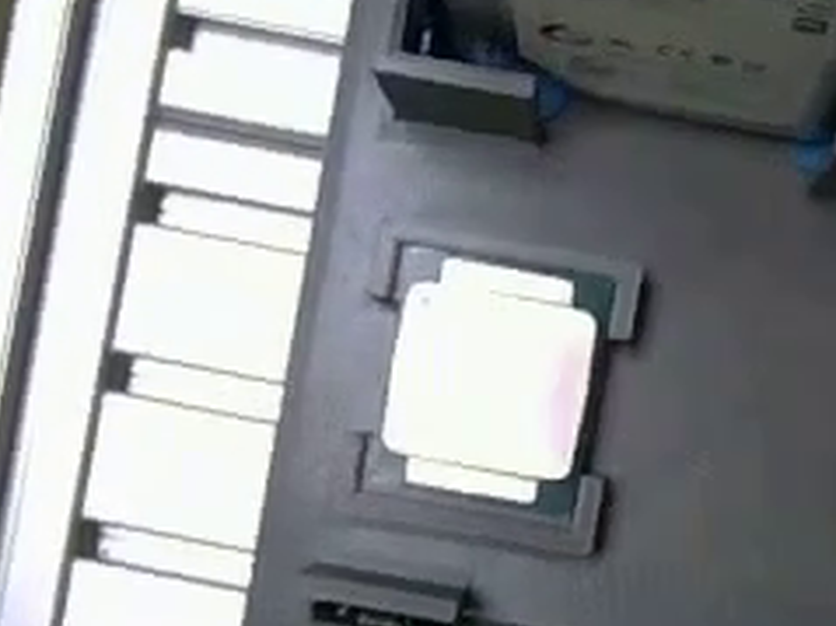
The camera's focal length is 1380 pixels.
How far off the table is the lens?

about 32.0 centimetres

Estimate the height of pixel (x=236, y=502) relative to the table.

about 0.0 centimetres

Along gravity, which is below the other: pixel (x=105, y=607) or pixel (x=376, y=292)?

pixel (x=105, y=607)

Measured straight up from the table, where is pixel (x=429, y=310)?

about 2.4 centimetres

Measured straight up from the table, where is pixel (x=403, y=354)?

about 2.4 centimetres

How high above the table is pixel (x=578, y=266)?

about 2.1 centimetres

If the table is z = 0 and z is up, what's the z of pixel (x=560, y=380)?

about 2.4 centimetres

